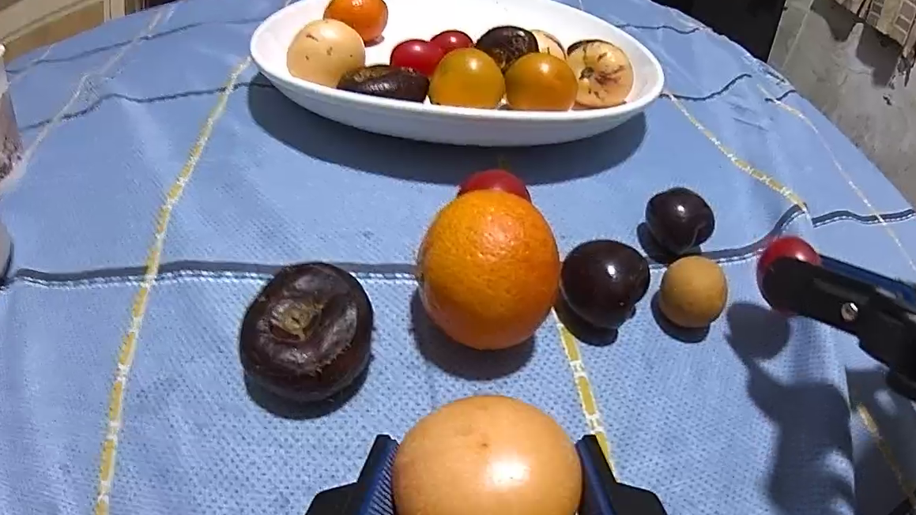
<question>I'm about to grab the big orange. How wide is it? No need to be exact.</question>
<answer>40 millimeters.</answer>
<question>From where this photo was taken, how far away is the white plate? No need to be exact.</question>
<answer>323 millimeters.</answer>
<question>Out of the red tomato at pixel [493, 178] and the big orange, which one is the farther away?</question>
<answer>The red tomato.</answer>
